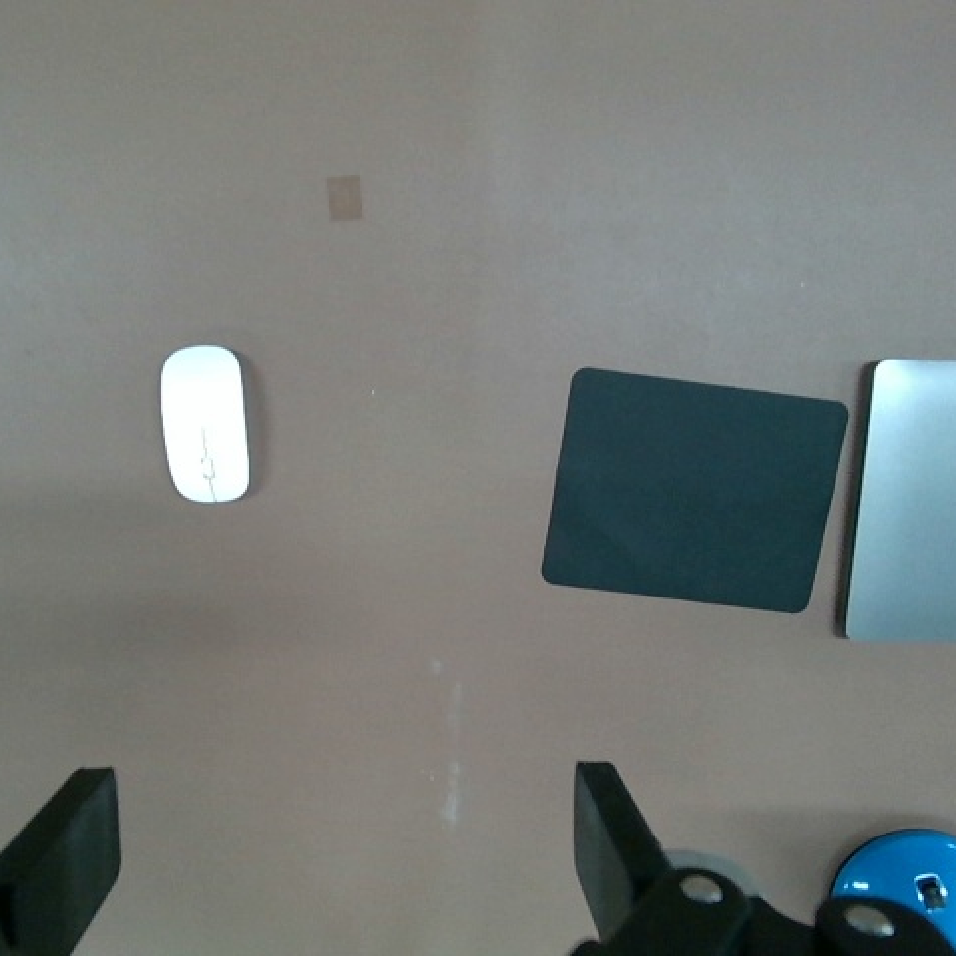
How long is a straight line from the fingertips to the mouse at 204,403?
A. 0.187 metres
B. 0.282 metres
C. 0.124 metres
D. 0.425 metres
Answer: D
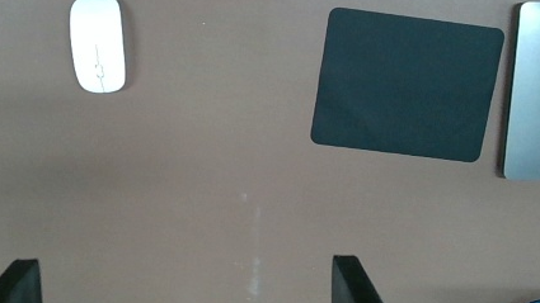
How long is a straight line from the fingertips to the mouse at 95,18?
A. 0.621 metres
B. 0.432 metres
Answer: B
